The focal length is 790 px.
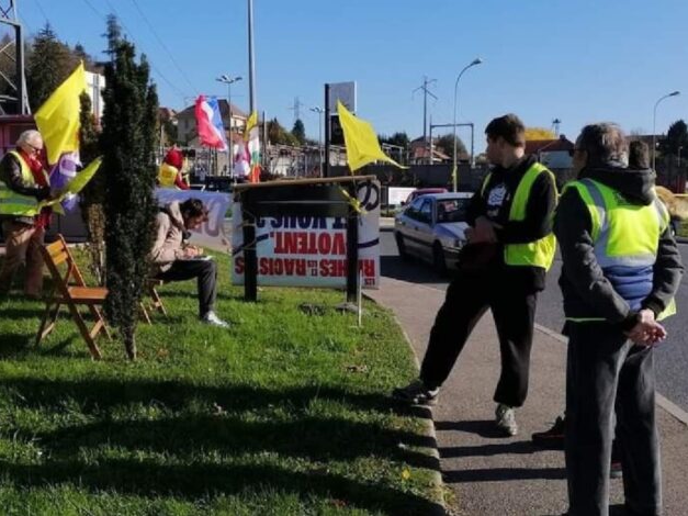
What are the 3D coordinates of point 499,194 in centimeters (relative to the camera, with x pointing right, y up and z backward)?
(99, 40, -501)

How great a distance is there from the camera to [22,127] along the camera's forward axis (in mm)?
14152

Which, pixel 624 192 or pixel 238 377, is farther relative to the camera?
pixel 238 377

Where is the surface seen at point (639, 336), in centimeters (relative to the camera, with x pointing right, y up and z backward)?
(130, -35, -347)

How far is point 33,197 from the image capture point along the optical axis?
806 centimetres

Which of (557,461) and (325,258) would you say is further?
(325,258)

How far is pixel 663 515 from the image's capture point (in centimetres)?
403

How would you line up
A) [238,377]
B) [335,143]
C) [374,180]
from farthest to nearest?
[335,143] → [374,180] → [238,377]

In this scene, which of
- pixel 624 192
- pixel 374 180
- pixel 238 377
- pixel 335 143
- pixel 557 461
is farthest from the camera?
pixel 335 143

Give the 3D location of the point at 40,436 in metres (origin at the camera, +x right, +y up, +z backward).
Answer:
(-1.74, -1.02, -4.52)

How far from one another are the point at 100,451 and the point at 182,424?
23.9 inches

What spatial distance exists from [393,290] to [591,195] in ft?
31.0

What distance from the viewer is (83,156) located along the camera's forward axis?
8158mm

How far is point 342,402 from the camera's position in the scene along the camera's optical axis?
532 cm

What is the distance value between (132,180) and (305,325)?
107 inches

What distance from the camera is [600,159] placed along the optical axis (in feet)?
11.8

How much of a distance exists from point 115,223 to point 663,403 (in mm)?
4401

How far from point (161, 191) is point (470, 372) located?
718 centimetres

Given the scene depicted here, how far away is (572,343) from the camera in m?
3.68

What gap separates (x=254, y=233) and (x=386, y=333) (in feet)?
7.70

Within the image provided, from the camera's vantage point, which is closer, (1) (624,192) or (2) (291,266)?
(1) (624,192)

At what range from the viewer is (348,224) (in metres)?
9.23

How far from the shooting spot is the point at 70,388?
5.29 metres
